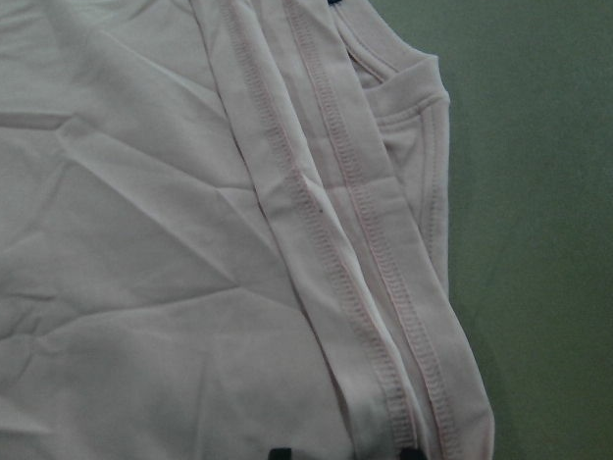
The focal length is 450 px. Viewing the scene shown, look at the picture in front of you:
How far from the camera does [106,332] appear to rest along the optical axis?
0.546 ft

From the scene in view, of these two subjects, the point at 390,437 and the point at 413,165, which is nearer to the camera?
the point at 390,437

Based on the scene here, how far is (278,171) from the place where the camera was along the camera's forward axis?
0.185 m

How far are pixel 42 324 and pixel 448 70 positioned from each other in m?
0.197

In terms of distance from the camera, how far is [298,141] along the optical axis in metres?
0.187

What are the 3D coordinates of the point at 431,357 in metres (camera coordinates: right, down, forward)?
(0.045, 0.046, 0.162)

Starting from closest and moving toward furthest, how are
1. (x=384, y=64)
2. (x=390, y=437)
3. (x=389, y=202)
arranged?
(x=390, y=437) → (x=389, y=202) → (x=384, y=64)

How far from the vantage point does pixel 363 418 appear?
0.156 m

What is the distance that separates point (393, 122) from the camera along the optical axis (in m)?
0.193

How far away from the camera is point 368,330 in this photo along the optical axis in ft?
0.542

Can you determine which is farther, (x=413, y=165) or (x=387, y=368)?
(x=413, y=165)

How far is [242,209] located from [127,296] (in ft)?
0.178

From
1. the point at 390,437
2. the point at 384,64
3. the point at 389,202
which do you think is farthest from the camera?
the point at 384,64

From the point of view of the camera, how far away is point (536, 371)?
0.160m

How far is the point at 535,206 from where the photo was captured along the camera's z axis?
18.1cm

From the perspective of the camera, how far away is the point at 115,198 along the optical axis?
184mm

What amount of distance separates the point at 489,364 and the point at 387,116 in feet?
0.350

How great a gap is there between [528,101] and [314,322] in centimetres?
13.4

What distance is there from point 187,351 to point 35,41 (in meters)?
0.164

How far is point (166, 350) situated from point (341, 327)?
0.210ft

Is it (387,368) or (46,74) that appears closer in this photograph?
(387,368)

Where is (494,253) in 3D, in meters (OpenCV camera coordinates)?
(0.073, 0.009, 0.175)

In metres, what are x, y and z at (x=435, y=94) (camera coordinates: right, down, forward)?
(0.056, -0.058, 0.195)
